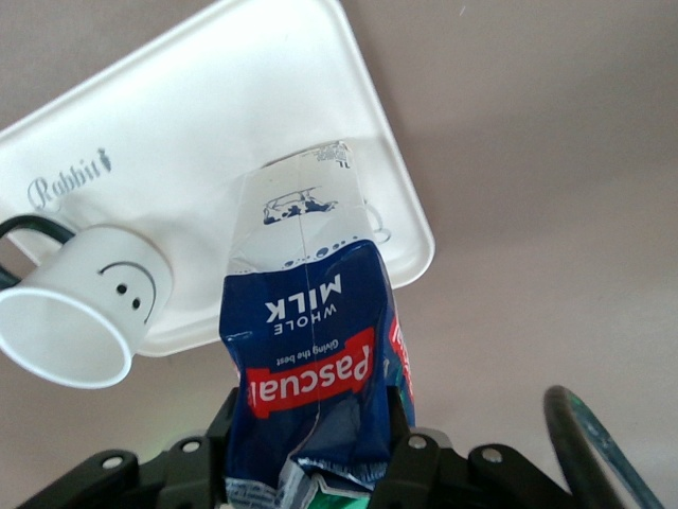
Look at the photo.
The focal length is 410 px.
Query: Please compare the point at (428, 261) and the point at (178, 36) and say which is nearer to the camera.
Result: The point at (178, 36)
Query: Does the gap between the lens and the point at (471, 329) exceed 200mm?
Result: Yes
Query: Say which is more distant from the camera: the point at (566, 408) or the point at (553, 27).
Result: The point at (553, 27)
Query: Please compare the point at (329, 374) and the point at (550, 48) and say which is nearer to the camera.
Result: The point at (329, 374)
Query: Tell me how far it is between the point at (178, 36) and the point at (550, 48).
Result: 218mm
